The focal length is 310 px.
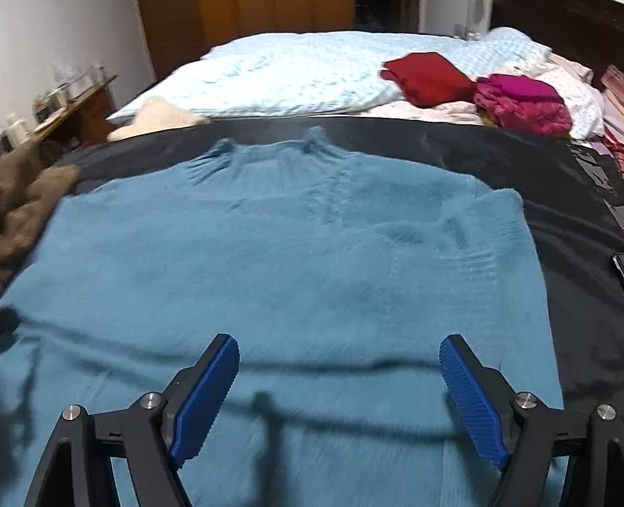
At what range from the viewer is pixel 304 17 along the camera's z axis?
2300mm

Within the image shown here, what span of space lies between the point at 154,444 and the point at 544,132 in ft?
2.952

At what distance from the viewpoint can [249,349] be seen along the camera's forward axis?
0.486 feet

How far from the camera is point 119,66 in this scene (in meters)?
2.333

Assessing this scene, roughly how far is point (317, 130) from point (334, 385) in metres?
0.224

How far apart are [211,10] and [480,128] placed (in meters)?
3.119

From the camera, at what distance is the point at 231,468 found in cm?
11.6

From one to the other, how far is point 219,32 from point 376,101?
2.598 metres

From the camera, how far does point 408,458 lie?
11.1 cm

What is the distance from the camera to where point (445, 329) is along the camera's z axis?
0.456 ft

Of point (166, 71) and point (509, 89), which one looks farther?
point (166, 71)

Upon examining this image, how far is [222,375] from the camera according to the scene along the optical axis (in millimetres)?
98

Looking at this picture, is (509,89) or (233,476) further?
(509,89)

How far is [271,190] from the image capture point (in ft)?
0.792

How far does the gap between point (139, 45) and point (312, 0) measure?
83.10 inches

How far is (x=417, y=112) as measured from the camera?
759mm

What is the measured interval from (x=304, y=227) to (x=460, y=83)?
2.895 feet

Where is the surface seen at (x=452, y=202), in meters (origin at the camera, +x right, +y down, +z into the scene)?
(0.100, -0.037, 0.201)

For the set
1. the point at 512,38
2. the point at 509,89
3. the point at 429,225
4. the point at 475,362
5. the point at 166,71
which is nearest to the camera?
the point at 475,362

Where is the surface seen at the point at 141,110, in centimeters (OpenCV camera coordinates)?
(-49.9, -40.7, 71.4)

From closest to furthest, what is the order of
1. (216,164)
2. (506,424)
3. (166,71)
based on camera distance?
1. (506,424)
2. (216,164)
3. (166,71)

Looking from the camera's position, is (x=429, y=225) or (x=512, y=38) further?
(x=512, y=38)

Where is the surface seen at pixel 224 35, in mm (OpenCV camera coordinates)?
(-917, -2149, 2382)
